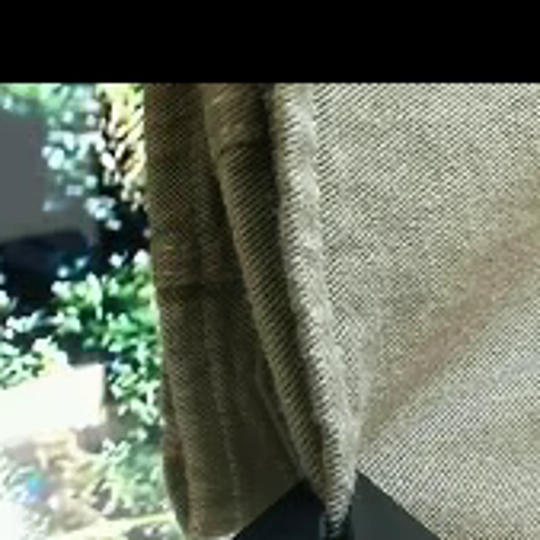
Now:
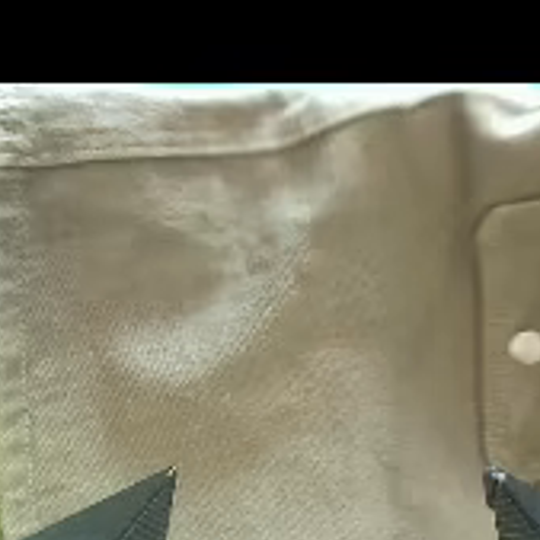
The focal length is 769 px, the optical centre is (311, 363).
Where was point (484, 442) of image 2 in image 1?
out of view
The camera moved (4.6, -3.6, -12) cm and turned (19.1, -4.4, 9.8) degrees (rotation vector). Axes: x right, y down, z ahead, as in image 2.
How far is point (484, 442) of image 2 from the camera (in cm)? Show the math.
Same point in image 1: out of view, so can't triangulate
Depth by eye ≈ 24.9 cm
